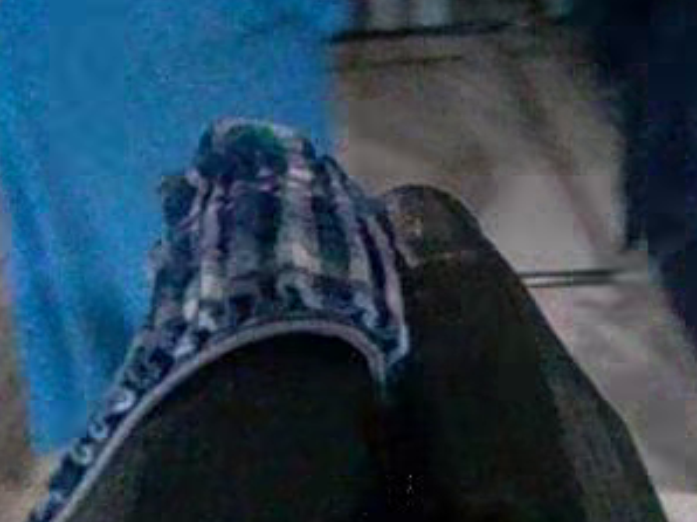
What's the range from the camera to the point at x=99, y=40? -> 601 millimetres
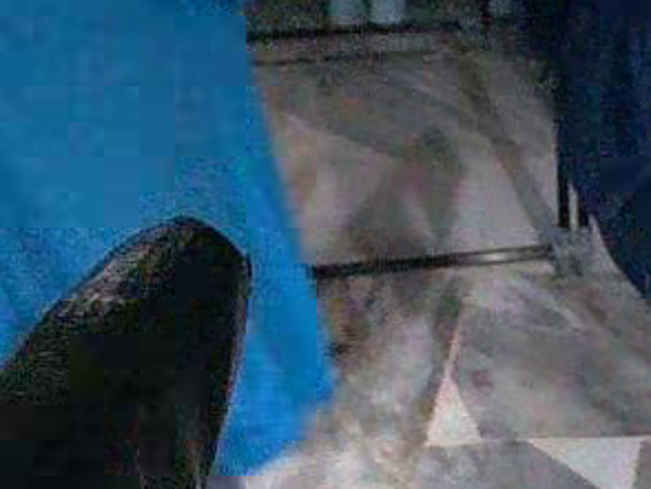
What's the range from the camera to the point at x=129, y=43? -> 664 millimetres
